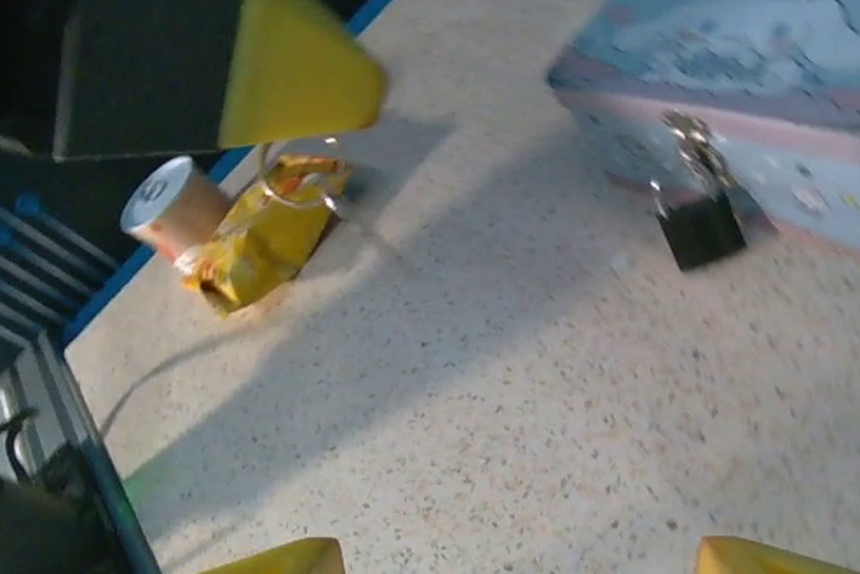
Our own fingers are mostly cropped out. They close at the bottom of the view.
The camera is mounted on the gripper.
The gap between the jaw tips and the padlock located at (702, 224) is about twenty-four centimetres.
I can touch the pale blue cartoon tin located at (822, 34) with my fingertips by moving twelve centimetres to the right, six centimetres up and twenty-one centimetres forward.
